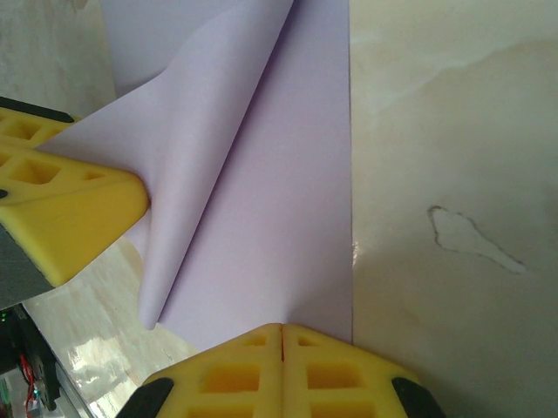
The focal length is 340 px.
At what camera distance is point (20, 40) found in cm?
19.9

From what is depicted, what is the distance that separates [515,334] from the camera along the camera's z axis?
0.183 ft

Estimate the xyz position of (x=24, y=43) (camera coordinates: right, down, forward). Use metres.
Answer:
(-0.147, -0.098, 0.196)

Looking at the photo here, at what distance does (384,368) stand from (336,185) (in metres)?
0.04

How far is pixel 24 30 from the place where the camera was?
7.53 inches

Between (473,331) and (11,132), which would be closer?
(473,331)

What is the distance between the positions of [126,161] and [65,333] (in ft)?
0.75

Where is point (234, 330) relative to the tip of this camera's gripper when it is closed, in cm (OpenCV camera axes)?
(-1.5, 0.2, 1.6)

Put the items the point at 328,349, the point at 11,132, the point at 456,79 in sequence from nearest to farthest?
the point at 456,79 → the point at 328,349 → the point at 11,132

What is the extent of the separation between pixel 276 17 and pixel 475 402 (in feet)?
0.27

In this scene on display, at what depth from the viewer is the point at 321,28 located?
0.07 meters

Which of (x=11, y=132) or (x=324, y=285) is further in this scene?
(x=11, y=132)

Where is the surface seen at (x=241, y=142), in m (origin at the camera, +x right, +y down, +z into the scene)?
(-0.010, -0.018, 0.090)

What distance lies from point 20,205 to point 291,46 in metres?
0.08

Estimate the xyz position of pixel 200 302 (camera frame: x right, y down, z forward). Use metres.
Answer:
(-0.028, 0.031, 0.120)

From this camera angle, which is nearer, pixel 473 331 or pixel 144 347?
pixel 473 331

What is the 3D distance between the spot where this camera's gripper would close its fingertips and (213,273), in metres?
0.03

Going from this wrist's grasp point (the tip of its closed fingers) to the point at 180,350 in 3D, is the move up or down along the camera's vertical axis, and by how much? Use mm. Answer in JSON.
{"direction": "down", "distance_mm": 21}

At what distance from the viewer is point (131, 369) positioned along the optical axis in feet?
0.60

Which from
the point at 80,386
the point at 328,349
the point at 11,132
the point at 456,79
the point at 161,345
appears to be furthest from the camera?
the point at 80,386

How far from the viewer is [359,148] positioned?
68 millimetres

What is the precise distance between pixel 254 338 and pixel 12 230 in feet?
0.23

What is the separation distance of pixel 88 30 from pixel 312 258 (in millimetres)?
133

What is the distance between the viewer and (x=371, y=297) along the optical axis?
7.3cm

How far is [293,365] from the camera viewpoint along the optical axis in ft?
0.23

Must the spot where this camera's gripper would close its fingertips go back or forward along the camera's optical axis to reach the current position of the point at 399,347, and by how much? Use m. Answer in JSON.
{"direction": "back", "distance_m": 0.022}

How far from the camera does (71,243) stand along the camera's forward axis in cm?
10.1
